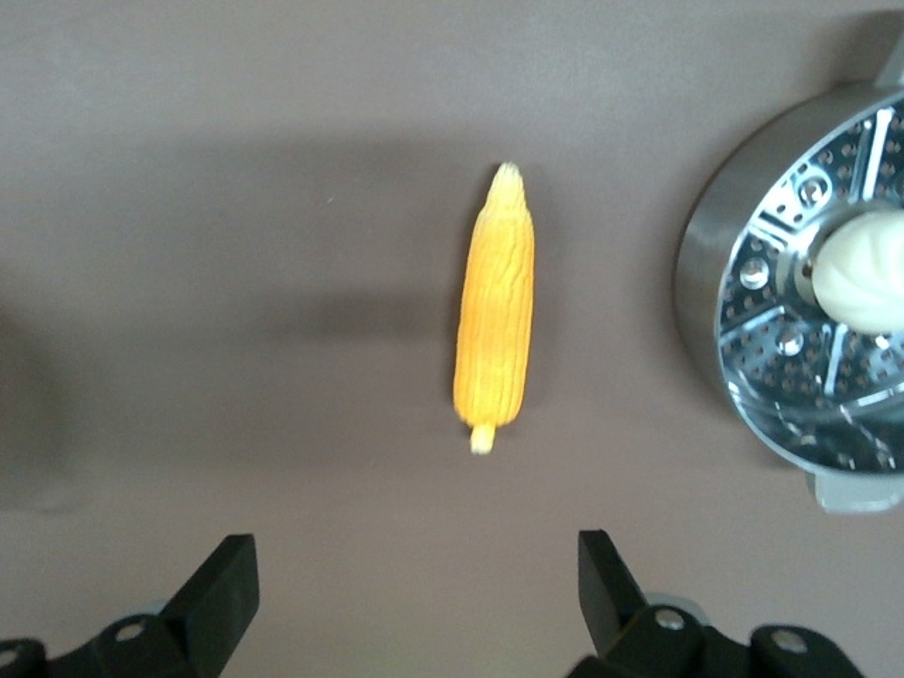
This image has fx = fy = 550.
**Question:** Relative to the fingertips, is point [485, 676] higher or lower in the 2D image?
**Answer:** lower

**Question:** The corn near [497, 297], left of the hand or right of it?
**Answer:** right

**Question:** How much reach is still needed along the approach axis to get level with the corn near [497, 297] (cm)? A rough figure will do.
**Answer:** 20

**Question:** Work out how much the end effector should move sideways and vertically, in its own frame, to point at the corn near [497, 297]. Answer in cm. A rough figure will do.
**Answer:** 4 to the right, 7 up

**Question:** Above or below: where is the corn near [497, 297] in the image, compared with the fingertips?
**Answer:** above

